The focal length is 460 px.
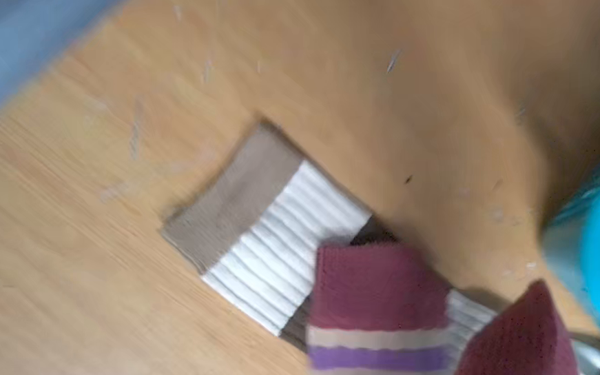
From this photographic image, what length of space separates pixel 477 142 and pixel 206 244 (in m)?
0.160

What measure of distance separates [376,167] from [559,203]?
12.5 cm

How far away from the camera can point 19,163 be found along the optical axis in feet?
0.827

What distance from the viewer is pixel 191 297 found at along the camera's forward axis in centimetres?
25.2

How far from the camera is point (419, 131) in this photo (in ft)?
0.878

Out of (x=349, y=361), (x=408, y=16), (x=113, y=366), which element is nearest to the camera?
(x=349, y=361)

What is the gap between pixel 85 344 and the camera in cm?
24.8

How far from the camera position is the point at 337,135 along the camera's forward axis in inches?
10.37

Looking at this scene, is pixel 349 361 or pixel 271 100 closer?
pixel 349 361

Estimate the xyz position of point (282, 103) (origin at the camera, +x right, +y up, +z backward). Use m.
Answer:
(-0.005, 0.040, -0.263)

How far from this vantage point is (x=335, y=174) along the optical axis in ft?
0.859

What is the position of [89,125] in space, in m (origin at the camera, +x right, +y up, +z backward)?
(-0.089, 0.024, -0.255)

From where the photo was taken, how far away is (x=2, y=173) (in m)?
0.251

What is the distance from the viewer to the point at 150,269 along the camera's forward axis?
9.91 inches

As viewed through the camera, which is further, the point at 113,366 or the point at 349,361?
the point at 113,366

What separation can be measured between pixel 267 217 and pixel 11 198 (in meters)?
0.105

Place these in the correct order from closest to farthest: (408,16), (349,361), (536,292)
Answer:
(536,292)
(349,361)
(408,16)

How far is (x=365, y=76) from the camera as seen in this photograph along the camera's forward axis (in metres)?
0.268

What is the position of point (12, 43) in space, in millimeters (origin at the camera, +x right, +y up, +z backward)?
(-118, 56, -261)

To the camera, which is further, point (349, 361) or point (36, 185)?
point (36, 185)

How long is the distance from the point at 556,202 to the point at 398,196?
0.360 ft

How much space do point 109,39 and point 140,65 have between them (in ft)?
0.051

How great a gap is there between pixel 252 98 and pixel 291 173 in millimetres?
40
